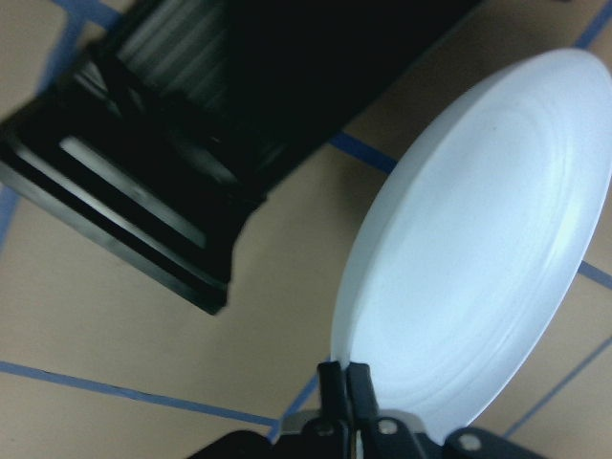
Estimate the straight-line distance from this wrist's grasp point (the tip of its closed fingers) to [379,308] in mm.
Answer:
57

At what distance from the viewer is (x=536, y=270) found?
0.245 m

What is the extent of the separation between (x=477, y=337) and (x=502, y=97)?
0.131 metres

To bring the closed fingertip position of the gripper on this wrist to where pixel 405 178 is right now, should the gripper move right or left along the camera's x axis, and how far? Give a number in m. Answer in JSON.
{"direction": "right", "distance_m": 0.022}

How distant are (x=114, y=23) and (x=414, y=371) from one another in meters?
0.225

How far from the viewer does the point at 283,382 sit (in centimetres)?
35.2

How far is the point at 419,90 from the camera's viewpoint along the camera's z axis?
250 mm

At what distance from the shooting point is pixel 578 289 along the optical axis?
1.181ft

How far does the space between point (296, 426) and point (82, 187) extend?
12.1 centimetres

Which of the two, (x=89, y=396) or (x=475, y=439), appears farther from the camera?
(x=89, y=396)

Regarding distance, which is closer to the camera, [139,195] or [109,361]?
[139,195]

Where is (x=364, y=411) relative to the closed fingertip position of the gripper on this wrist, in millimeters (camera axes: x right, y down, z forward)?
(3, -7, -36)

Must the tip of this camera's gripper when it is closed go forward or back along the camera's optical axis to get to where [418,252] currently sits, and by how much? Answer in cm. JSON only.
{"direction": "forward", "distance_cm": 5.0}

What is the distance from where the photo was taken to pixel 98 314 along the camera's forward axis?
0.286 meters

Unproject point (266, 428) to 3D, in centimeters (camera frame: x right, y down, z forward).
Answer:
(-3.6, 16.8, 37.8)

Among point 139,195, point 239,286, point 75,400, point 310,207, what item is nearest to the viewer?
point 139,195

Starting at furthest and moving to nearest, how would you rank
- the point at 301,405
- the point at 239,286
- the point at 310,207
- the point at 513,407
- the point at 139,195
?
1. the point at 513,407
2. the point at 301,405
3. the point at 239,286
4. the point at 310,207
5. the point at 139,195

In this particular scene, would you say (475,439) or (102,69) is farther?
(102,69)

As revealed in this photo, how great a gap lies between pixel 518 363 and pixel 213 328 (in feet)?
0.640

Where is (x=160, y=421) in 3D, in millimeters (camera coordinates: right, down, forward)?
(-117, 149, 349)

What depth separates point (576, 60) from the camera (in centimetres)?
17.9

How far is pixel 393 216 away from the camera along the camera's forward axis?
15.3 centimetres

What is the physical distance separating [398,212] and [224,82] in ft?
0.364

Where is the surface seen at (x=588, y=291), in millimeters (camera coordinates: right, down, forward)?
(230, 49, 364)

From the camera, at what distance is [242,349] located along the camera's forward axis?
326mm

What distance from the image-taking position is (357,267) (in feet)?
0.529

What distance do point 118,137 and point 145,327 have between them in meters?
0.157
